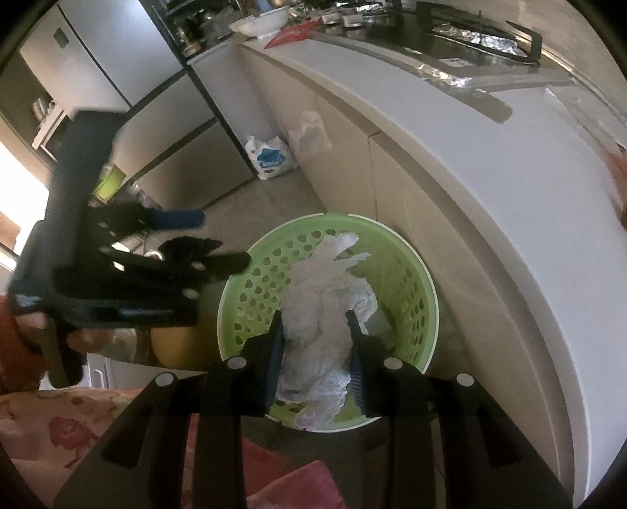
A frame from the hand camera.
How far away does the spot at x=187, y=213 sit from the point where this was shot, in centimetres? 20cm.
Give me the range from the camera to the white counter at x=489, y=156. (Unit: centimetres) 11cm.
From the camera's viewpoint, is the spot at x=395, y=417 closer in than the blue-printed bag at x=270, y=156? Yes.
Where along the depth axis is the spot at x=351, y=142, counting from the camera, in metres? 0.29m.
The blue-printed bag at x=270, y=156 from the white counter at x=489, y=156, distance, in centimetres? 128cm.
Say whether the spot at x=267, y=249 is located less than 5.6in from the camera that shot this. No.
